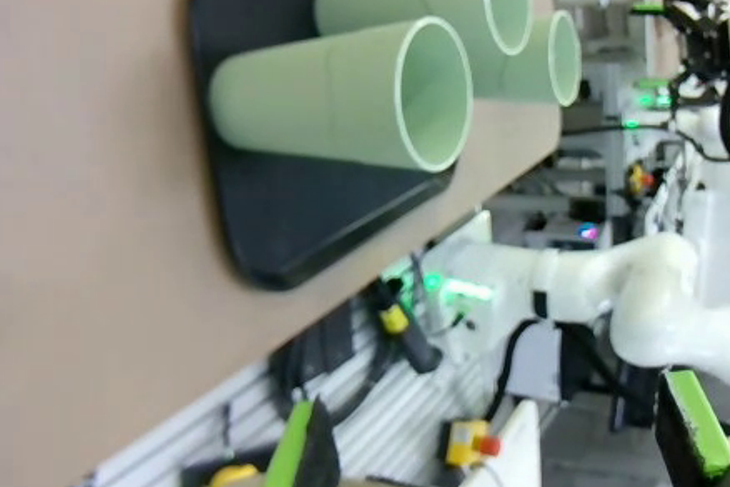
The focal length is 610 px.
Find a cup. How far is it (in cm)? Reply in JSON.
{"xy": [380, 94], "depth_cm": 30.5}
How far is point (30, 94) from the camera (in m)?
0.27
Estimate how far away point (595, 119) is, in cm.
227.5
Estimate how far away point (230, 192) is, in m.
0.41
